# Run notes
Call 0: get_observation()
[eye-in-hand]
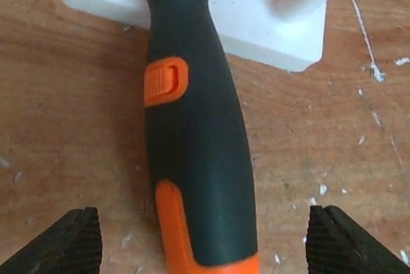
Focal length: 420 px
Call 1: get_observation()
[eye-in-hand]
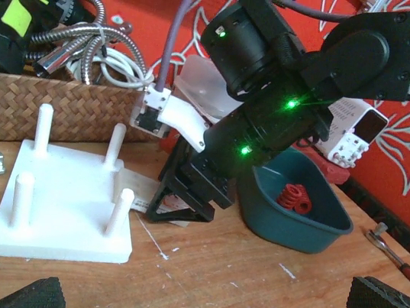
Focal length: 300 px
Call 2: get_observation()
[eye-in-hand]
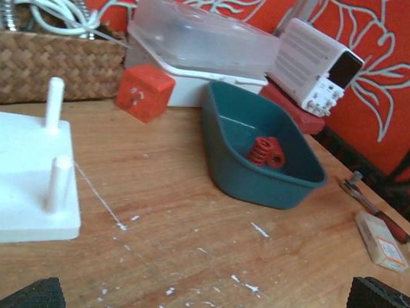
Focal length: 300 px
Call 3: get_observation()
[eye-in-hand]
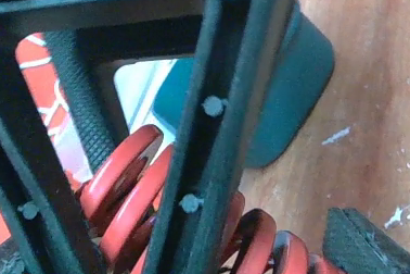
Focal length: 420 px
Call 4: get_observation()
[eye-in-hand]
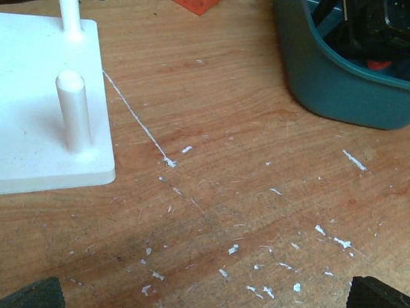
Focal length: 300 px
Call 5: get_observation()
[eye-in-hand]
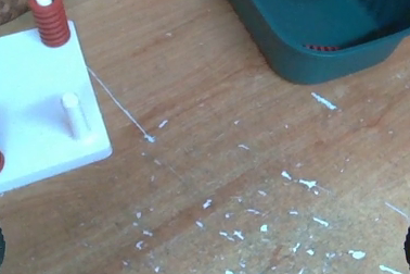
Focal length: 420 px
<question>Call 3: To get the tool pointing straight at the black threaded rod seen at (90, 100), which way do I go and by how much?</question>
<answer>2.8 centimeters left and 2.2 centimeters up.</answer>
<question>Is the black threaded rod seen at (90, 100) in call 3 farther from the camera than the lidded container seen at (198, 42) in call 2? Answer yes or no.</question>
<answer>No.</answer>
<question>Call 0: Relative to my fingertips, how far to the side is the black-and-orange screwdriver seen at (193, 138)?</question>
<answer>0.4 centimeters left.</answer>
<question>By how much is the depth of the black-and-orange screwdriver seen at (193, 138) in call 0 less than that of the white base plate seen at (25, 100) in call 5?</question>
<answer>24.1 centimeters.</answer>
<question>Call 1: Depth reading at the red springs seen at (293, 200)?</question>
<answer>Roughly 46.1 centimeters.</answer>
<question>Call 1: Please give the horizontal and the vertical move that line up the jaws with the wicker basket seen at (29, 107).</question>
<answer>20.2 centimeters left and 0.8 centimeters up.</answer>
